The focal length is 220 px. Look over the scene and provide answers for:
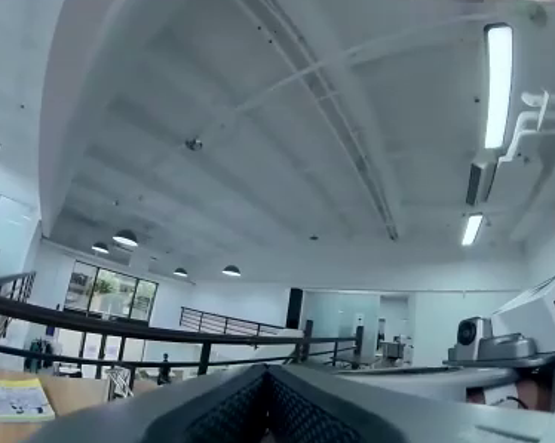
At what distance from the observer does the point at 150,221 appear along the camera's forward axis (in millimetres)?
6430

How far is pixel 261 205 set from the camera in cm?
521.5

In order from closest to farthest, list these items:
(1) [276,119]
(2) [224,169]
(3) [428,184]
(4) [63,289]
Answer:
(1) [276,119]
(3) [428,184]
(2) [224,169]
(4) [63,289]

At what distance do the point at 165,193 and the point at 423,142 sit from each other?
16.865 feet

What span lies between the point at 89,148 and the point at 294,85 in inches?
163.41

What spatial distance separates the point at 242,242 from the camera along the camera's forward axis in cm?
751.0

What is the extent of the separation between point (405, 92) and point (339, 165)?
1.616m

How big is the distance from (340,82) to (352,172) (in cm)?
186.5

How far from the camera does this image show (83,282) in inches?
220.89

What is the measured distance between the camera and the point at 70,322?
0.808 metres

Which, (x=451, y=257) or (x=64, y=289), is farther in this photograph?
(x=64, y=289)

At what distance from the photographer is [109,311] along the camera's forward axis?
565.0 centimetres

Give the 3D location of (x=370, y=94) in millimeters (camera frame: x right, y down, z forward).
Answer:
(1008, -1417, 2270)

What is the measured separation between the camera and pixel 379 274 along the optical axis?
530.3 centimetres

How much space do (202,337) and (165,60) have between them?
2.935 m

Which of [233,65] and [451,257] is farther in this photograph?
[451,257]

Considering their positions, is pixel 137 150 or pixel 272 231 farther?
pixel 272 231

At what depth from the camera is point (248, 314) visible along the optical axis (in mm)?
6402

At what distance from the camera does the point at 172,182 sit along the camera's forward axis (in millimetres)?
4771

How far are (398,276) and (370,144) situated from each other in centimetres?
367.8

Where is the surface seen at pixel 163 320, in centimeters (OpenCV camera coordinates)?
(-367.7, 313.6, 623.2)

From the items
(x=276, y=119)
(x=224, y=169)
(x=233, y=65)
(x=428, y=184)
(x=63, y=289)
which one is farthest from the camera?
(x=63, y=289)

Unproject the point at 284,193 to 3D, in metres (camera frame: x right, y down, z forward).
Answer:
(0.140, -0.593, 4.710)
